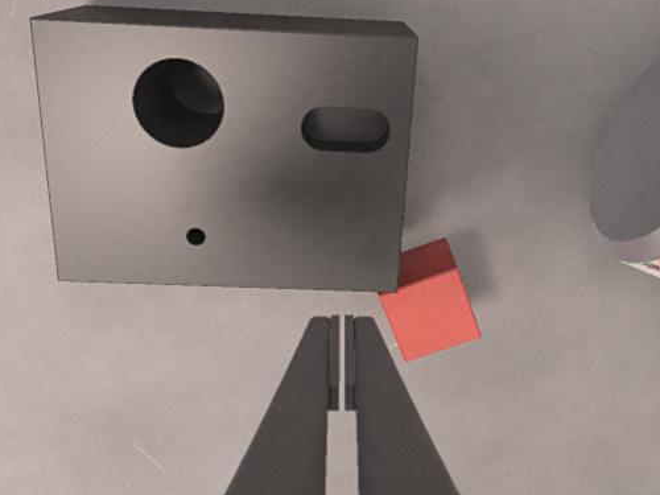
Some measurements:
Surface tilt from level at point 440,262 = 90°
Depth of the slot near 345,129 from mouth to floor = 1.0 cm
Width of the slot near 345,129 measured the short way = 1.1 cm
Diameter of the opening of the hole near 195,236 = 0.5 cm
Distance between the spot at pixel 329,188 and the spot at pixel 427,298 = 5.0 cm
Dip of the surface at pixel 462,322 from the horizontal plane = 0°
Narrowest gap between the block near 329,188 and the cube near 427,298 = 0.6 cm
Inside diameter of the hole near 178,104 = 2.2 cm
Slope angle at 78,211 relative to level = 0°
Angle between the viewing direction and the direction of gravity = 23°
